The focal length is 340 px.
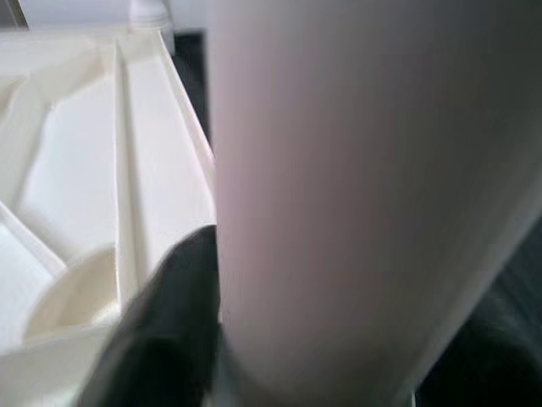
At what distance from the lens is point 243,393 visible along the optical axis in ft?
0.210

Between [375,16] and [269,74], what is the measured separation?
14 millimetres

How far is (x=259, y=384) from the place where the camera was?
0.062m

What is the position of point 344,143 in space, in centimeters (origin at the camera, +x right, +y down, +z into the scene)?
(1.0, -0.7, 4.5)

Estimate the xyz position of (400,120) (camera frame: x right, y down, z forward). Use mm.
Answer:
(16, -10, 43)

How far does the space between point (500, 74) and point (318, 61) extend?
0.83 inches

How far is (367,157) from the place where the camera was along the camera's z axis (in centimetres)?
4.5

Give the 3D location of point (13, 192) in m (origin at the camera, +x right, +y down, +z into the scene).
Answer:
(-0.164, -0.004, 0.219)

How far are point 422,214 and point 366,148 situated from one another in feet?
0.042

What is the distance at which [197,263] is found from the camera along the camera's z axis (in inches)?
2.68

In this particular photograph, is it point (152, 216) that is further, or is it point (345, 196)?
point (152, 216)

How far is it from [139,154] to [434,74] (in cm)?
22.6

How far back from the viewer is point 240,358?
0.201 ft

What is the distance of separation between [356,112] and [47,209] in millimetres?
210

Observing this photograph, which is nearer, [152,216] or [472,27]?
[472,27]

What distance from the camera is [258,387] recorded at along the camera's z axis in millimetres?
62

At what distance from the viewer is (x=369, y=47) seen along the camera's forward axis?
0.040 metres

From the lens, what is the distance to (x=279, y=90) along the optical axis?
0.045 metres

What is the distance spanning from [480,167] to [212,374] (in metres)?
0.055

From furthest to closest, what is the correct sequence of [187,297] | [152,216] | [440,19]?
[152,216] → [187,297] → [440,19]

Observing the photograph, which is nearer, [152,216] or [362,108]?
[362,108]

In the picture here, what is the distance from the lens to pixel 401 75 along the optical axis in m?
0.041

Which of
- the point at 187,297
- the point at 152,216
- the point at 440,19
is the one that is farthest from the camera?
the point at 152,216
